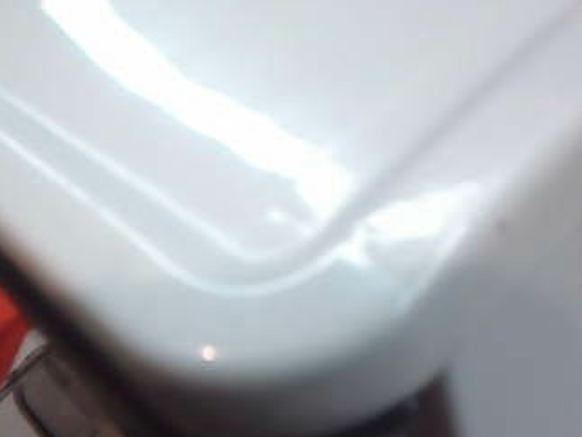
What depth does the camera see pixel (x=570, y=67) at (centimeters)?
about 7.4 centimeters
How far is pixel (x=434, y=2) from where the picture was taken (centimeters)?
about 8.6 centimeters
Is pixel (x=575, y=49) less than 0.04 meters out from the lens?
no
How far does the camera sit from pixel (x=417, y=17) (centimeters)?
about 8.5 centimeters
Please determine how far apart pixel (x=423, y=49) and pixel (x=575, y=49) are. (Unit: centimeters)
about 1.3 centimeters
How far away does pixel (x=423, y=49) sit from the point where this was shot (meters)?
about 0.080 meters
